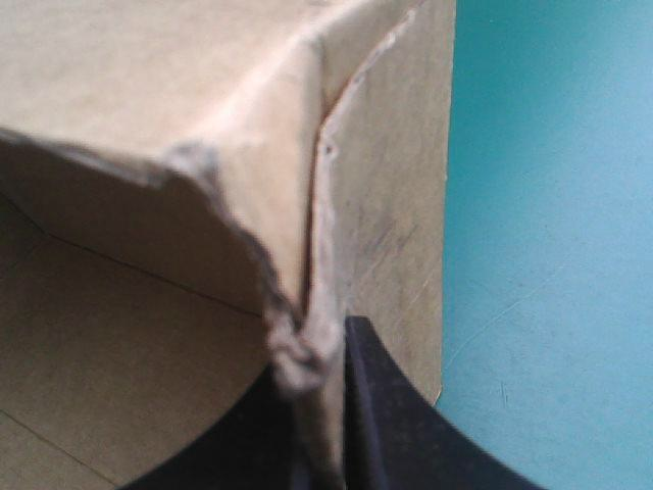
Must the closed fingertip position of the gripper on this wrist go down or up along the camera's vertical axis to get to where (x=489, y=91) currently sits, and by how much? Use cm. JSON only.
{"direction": "up", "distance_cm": 11.6}

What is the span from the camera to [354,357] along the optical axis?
97 millimetres

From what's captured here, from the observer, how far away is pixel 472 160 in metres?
0.297

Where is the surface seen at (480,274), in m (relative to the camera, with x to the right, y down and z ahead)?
(0.078, 0.027, 0.255)

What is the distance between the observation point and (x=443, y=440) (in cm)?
7.1

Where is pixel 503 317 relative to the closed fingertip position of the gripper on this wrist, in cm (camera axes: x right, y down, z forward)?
(8.3, 1.4, 11.7)

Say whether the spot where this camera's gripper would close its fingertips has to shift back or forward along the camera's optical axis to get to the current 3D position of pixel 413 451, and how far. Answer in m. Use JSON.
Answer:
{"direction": "back", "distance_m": 0.054}

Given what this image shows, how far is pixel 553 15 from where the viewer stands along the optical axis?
0.353 m

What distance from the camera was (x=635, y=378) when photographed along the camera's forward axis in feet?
0.703

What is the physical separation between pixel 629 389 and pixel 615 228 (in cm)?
8.3

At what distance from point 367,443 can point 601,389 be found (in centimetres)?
18.5

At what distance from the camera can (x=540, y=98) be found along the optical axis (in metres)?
0.314

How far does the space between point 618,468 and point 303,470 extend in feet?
0.618

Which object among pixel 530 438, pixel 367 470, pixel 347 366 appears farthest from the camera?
pixel 530 438

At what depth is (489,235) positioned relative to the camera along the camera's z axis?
0.876ft

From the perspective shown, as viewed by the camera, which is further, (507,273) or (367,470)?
(507,273)

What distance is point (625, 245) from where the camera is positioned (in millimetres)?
250

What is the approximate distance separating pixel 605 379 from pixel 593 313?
0.100 feet

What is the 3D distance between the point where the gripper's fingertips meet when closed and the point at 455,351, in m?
0.129

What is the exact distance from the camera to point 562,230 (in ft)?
0.857

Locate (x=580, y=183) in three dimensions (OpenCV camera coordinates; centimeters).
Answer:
(13.8, -2.1, 27.5)

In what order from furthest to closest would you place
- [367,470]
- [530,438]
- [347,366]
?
[530,438], [347,366], [367,470]

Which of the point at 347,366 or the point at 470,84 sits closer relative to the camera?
the point at 347,366

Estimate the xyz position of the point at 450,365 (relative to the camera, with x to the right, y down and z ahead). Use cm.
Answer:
(5.7, 6.6, 23.1)

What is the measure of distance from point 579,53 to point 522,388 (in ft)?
0.739
